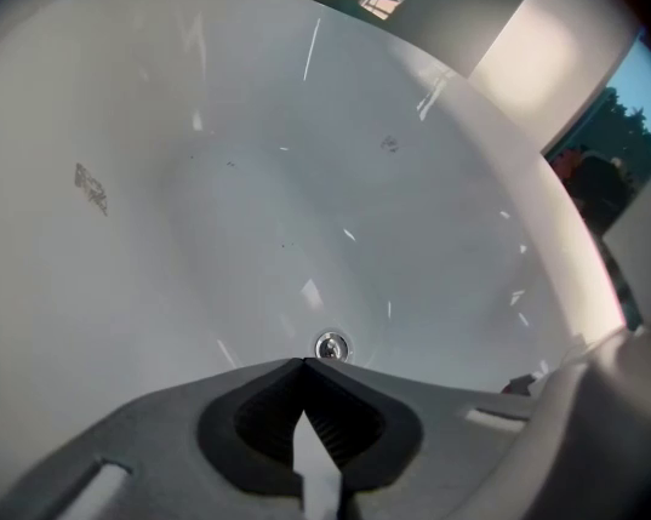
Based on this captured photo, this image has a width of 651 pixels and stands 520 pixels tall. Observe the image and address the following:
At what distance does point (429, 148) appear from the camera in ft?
1.060

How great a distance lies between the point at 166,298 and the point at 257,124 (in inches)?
22.57

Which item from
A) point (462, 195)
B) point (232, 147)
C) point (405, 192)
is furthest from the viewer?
point (232, 147)

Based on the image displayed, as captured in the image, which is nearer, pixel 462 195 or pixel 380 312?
pixel 462 195

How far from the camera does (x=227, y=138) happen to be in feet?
1.550

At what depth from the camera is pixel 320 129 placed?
1.511 feet

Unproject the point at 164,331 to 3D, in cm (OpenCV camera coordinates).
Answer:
(-27.1, 12.0, 22.6)

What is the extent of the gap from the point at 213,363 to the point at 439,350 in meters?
0.430

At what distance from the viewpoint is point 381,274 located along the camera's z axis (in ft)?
1.353

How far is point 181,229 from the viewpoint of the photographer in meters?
0.315

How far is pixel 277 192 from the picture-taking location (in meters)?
0.454

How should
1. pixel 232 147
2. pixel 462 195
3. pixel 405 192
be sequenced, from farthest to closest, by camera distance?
1. pixel 232 147
2. pixel 405 192
3. pixel 462 195

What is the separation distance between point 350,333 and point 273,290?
0.181m

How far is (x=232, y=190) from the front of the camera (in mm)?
408

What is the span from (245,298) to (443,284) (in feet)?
1.277

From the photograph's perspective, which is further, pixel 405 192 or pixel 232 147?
pixel 232 147

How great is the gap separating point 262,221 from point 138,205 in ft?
0.967

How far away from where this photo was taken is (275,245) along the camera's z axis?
38.5cm

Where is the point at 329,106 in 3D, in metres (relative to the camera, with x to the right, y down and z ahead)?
(0.020, -0.429, 0.431)

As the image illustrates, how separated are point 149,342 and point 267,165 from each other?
1.697 ft

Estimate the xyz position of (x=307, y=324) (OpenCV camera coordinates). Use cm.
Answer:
(-3.4, 12.3, 33.5)

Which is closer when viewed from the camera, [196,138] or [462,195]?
[462,195]

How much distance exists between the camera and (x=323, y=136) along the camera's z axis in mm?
462
